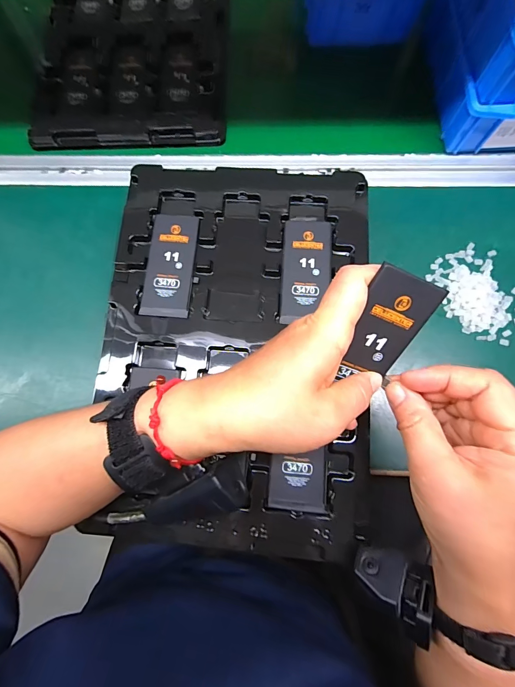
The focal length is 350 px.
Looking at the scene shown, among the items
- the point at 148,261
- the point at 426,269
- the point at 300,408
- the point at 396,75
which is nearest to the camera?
the point at 300,408

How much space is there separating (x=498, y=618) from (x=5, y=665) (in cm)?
25.2

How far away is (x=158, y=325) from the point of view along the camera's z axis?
30.0 cm

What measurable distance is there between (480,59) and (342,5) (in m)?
0.17

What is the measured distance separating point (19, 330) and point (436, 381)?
0.37 m

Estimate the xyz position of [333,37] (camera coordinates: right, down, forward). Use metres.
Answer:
(0.092, -0.373, 0.423)

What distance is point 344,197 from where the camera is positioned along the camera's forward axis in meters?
0.33

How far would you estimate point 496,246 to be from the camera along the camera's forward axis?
0.37 m

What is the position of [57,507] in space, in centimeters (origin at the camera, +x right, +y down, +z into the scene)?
(-12.9, 10.5, 21.9)

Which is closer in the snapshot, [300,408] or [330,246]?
[300,408]

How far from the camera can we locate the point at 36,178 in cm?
39.2

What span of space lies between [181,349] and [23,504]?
15.1 cm

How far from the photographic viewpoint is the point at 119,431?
0.20 meters

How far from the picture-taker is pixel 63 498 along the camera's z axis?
0.701 ft

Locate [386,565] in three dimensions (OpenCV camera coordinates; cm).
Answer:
(8.3, 14.5, 23.4)

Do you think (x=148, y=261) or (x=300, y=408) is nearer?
(x=300, y=408)

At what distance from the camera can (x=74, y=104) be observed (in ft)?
1.28

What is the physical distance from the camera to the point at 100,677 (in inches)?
6.62

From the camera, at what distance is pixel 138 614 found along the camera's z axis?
212mm

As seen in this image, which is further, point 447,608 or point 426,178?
point 426,178

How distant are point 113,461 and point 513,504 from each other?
0.21 metres

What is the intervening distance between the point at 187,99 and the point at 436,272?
1.125 ft

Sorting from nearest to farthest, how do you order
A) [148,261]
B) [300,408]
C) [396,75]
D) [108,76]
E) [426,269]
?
[300,408], [148,261], [426,269], [108,76], [396,75]
